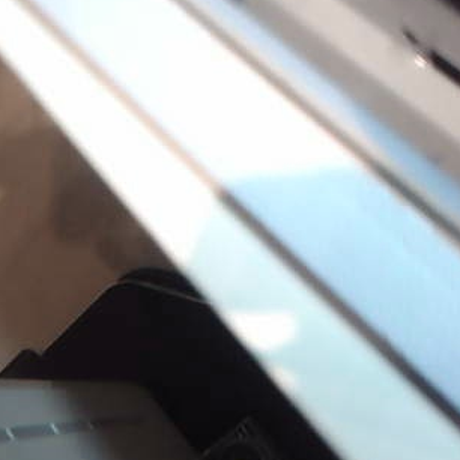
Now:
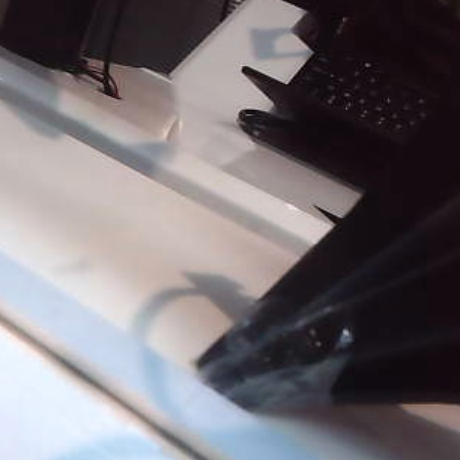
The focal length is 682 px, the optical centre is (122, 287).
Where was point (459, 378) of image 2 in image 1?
on the gripper
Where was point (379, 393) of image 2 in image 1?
out of view
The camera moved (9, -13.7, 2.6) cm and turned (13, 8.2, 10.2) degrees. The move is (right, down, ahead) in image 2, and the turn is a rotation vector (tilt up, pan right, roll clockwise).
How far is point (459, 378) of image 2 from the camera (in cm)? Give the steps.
Same point in image 1: it moves with the camera, so can't triangulate
Depth ≈ 8.5 cm
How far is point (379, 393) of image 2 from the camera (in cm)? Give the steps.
Same point in image 1: out of view, so can't triangulate
Depth ≈ 9.2 cm
